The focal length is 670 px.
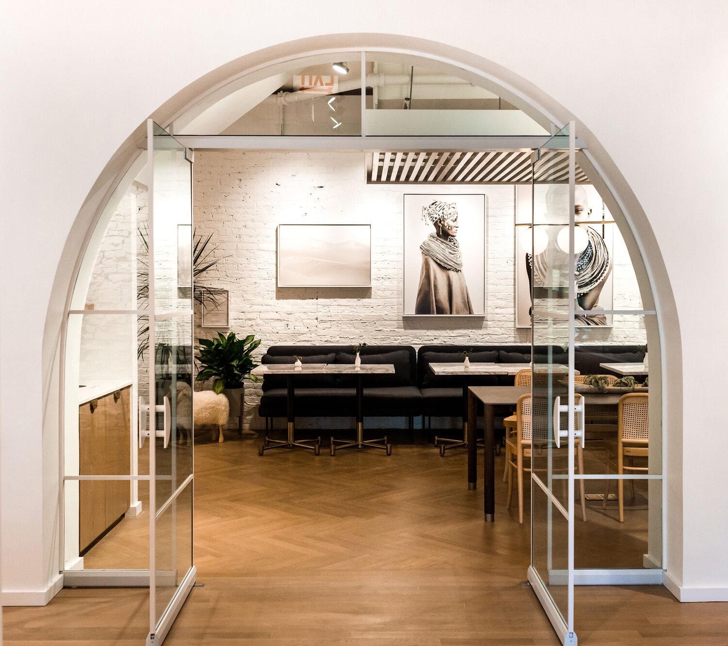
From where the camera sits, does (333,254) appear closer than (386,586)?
No

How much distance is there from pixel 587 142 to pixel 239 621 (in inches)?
123

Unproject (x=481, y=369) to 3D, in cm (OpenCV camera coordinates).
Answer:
(121, 48, 690)

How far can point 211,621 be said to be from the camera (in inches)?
134

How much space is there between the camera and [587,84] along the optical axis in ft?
11.6

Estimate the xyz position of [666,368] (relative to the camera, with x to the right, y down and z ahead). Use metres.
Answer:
(1.70, 0.26, 3.78)

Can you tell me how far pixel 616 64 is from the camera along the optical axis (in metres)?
3.54

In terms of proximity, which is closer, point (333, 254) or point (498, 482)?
point (498, 482)

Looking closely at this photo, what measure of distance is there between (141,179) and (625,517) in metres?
3.37

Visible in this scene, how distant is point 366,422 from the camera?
841 centimetres

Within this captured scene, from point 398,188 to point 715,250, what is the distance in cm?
556

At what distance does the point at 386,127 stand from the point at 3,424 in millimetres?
2606

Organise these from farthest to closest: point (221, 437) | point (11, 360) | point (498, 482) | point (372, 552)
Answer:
point (221, 437)
point (498, 482)
point (372, 552)
point (11, 360)

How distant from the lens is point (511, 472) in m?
5.27

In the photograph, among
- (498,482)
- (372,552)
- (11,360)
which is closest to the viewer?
(11,360)

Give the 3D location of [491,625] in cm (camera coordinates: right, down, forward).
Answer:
(63, 150, 333)

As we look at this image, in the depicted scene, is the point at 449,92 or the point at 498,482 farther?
the point at 498,482

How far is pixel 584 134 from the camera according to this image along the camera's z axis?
3623mm

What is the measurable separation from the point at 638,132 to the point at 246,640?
128 inches

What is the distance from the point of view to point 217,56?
349cm

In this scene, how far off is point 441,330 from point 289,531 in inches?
181

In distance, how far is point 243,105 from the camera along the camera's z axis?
3.75m

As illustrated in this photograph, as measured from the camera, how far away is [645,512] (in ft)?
12.7
